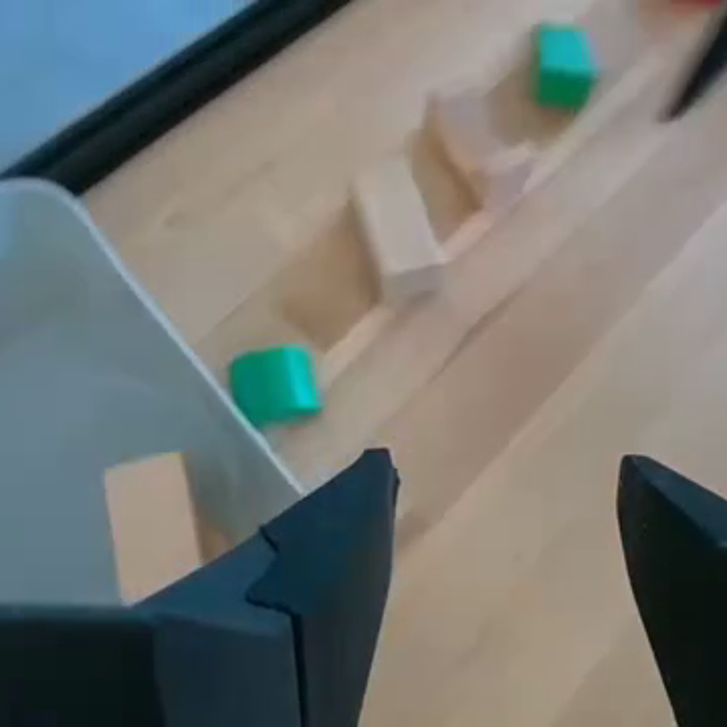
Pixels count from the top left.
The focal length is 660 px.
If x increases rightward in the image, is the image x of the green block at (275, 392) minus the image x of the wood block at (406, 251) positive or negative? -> negative
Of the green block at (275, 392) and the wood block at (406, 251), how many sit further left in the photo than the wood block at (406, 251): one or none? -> one
